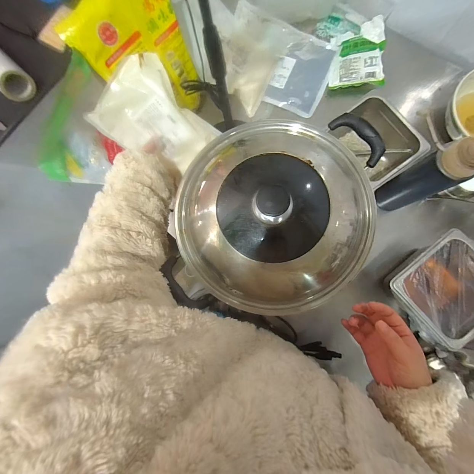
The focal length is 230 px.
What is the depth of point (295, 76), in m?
0.591
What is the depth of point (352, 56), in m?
0.565
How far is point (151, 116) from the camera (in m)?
0.475
